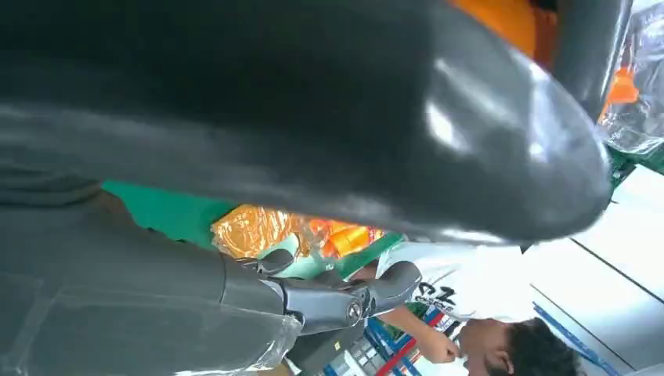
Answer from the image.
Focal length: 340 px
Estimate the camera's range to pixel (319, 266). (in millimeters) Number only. 713
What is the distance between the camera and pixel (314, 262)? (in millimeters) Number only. 684
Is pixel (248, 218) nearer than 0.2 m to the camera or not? No
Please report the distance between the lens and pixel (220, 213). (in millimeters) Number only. 414
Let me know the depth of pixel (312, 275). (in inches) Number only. 28.5
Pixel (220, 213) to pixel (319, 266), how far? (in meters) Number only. 0.346
